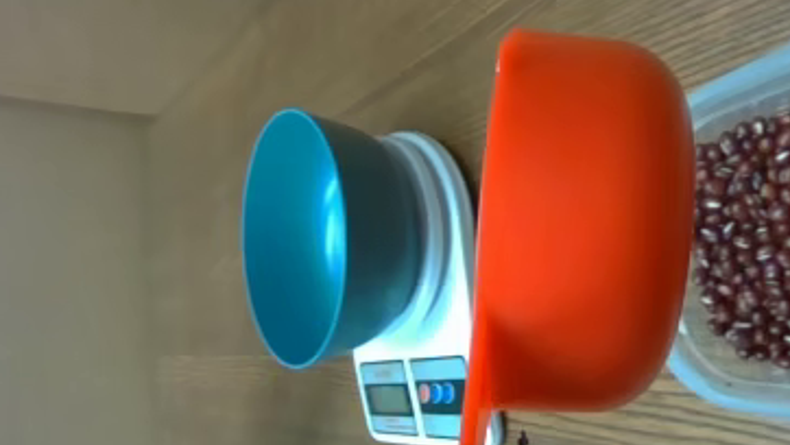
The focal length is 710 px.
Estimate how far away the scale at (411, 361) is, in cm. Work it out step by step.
Real size ≈ 21.8 cm
Edges: (401, 444), (435, 142)
Apparent size = √((435 − 401)² + (444 − 142)²) = 304 px
Depth = focal length × real size ÷ apparent size = 710 × 21.8 ÷ 304 = 50.9 cm
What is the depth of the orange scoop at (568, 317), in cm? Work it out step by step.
Real size ≈ 2.6 cm
Edges: (474, 309), (674, 327)
Apparent size = √((674 − 474)² + (327 − 309)²) = 201 px
Depth = focal length × real size ÷ apparent size = 710 × 2.6 ÷ 201 = 9.2 cm
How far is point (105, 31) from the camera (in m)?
0.779
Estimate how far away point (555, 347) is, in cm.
8.8
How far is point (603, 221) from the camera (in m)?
0.087
